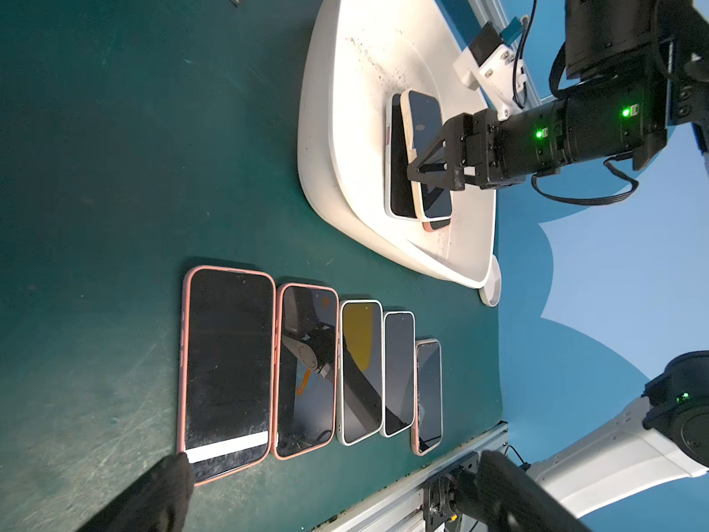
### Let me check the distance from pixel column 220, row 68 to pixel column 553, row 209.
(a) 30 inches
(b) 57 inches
a

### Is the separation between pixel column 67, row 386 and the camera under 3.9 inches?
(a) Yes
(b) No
b

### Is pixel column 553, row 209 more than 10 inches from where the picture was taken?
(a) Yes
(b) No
a

